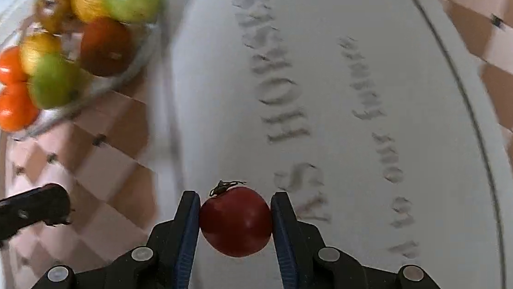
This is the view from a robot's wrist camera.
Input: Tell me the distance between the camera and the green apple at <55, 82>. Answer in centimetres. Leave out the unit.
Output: 23.4
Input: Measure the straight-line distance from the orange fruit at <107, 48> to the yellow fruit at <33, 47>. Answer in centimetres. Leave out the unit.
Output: 12.9
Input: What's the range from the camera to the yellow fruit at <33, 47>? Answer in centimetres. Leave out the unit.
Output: 25.1
